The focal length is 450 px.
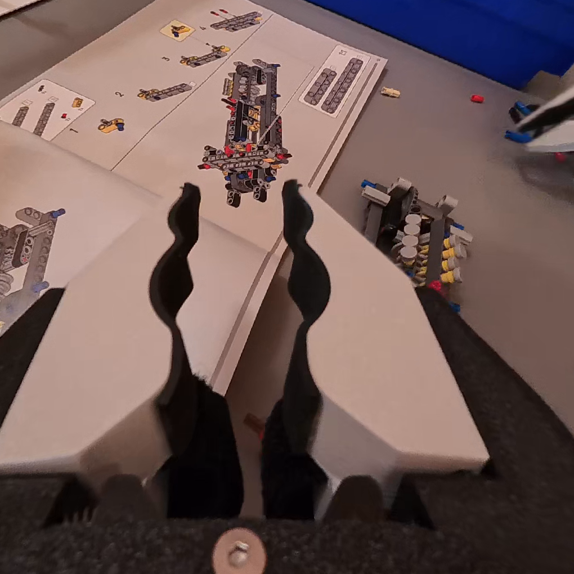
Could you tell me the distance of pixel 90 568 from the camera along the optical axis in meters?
0.050

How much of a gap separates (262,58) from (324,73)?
0.052 m

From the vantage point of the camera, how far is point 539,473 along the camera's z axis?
68 millimetres

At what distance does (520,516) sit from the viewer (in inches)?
2.50

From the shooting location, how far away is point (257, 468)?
19.6 cm

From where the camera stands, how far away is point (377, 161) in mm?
321

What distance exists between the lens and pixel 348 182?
30.1cm

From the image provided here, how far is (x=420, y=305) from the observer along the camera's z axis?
0.095 metres

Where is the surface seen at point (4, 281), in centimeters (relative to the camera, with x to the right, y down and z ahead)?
(-12.5, -0.4, 18.9)

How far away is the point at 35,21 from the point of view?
297 mm

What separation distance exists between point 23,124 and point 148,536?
0.865ft

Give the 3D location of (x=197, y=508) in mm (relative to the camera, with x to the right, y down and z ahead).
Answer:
(-35, 82, 179)

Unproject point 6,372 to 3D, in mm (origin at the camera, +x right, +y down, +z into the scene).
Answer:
(-47, 14, 74)

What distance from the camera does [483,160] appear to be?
14.05 inches
